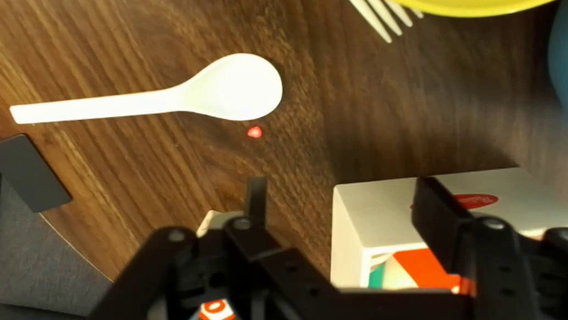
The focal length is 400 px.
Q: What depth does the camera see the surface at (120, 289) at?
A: 3.6 inches
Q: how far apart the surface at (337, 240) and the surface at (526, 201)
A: 4.6 inches
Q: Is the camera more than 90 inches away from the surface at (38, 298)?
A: No
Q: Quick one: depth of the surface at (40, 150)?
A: 9.0 inches
